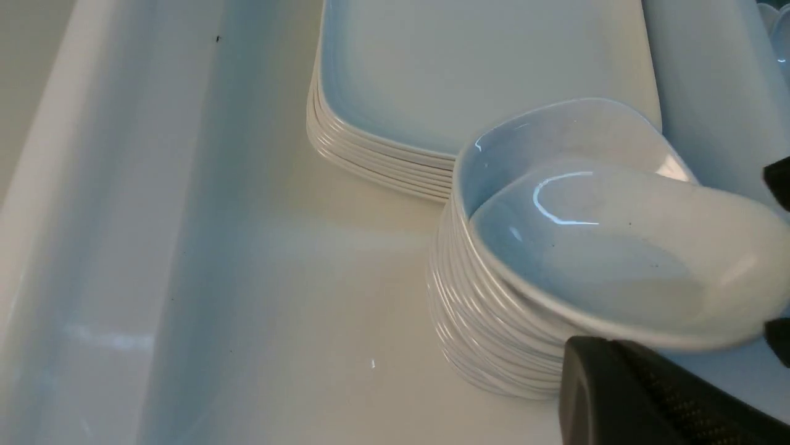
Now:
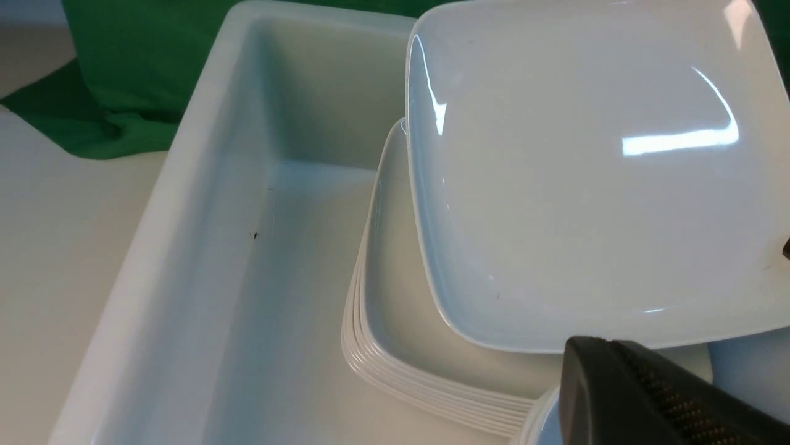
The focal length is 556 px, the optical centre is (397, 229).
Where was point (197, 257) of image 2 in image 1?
[148, 35]
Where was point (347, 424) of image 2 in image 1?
[319, 207]
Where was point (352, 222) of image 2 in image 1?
[317, 25]
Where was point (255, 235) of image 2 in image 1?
[218, 38]
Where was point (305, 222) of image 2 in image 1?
[269, 27]
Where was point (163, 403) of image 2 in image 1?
[132, 170]
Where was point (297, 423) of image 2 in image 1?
[272, 207]
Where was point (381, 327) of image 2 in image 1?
[339, 100]
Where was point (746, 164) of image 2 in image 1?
out of view
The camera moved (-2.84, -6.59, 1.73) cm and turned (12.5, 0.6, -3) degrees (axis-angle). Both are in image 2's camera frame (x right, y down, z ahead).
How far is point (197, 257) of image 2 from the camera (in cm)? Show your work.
Match in image 1: (148, 35)
Lens distortion: small
Without the rotation = (148, 35) rotated by (-12.5, -0.6, 3) degrees = (161, 151)
Shift in y = 151 - 257 = -106 px
Pixels from centre = 151 - 229 = -78 px
Depth = (focal length × move down - pixels from centre × move ahead) / shift = (556 × (-6.59) - (-78) × 1.73) / (-106) = (-3664.04 - (-134.94)) / (-106) = -3529.1 / (-106) = 33.3 cm
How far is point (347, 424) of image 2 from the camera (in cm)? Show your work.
Match in image 1: (319, 207)
Lens distortion: small
Without the rotation = (319, 207) rotated by (-12.5, -0.6, 3) degrees = (310, 325)
Shift in y = 325 - 424 = -99 px
Pixels from centre = 325 - 229 = 96 px
Depth = (focal length × move down - pixels from centre × move ahead) / shift = (556 × (-6.59) - 96 × 1.73) / (-99) = (-3664.04 - 166.08) / (-99) = -3830.12 / (-99) = 38.7 cm
